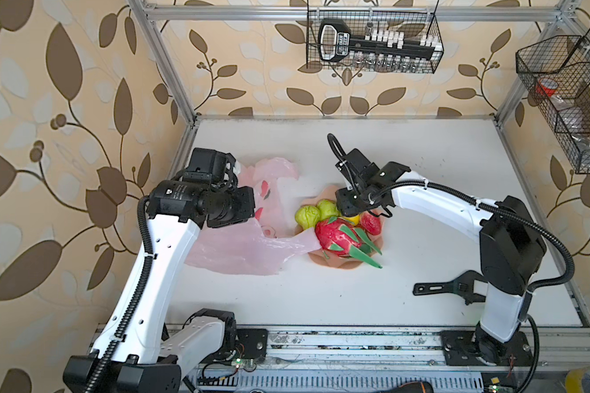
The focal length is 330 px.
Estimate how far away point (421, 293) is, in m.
0.838
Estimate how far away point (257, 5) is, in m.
0.931
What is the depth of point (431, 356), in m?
0.746
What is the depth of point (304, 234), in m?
0.750
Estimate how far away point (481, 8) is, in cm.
92.5
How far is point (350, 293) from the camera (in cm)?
83.4
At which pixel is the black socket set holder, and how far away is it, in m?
(385, 50), 0.854 m
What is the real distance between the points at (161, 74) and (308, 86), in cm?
49.1
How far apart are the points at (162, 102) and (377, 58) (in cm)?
71.3
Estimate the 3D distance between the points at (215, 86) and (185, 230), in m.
0.810
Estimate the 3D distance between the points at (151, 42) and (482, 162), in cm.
112.7
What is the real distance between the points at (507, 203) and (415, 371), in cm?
47.3
